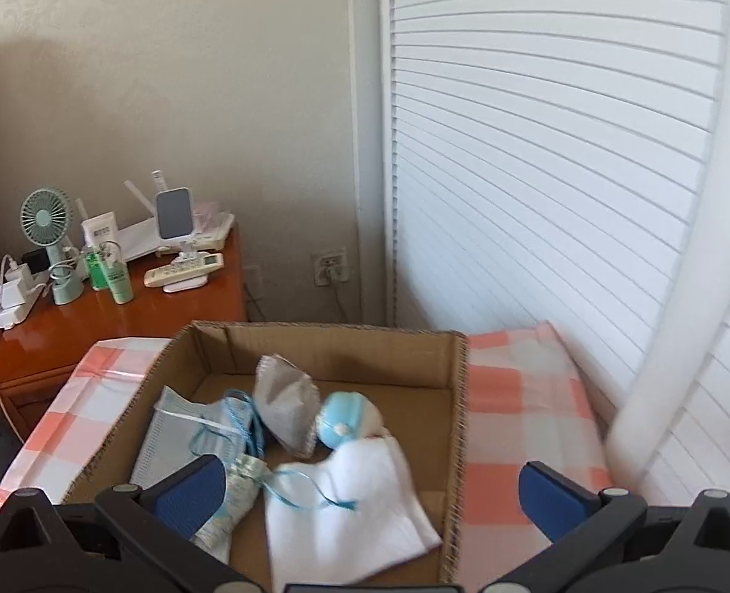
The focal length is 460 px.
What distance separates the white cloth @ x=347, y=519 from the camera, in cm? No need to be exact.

27

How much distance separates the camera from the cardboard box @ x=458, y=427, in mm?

281

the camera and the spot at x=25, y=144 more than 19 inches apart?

yes

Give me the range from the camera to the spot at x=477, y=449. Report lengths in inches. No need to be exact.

14

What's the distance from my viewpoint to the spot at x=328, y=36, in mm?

818

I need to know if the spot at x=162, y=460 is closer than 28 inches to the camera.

yes

